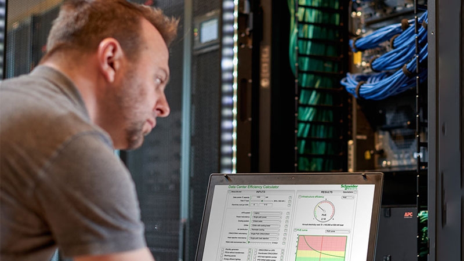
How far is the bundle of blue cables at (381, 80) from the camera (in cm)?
186.4
